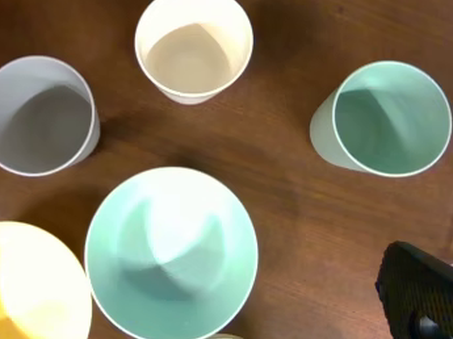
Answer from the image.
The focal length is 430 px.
Input: Sideways move to line up with the cream cup seen at (193, 44), please. Roughly is fine.
Output: Right by 1 centimetre
Input: Move the end effector until it points at the yellow bowl seen at (22, 294) — how far in each direction, sideways and vertical? Roughly is fine.
Output: Left by 12 centimetres / down by 20 centimetres
Input: Tell me the sideways distance I'd have to cover to line up with the green cup seen at (391, 120). Roughly is fine.
Output: Right by 17 centimetres
Input: How far forward until the jaws are level with the green cup seen at (391, 120)? Roughly is fine.
Output: 23 centimetres
Input: To center the gripper on the grey cup seen at (34, 116), go left or right?
Output: Left
Input: In a straight line, how far is the mint bowl seen at (172, 255) from the fingertips? Roughly is fine.
Output: 26 centimetres
Input: Given the gripper's current pointing direction, how far ahead of the fingertips is the grey cup seen at (34, 116)? Roughly is fine.
Output: 25 centimetres
Input: Is the cream cup seen at (193, 44) beyond where the jaws end up after a 21 centimetres advance along their pointing direction?
Output: Yes
